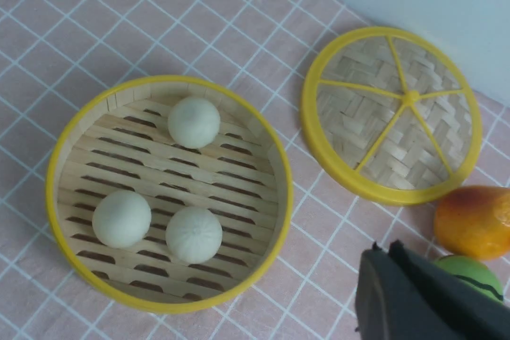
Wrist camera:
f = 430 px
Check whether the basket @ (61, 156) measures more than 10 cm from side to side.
Yes.
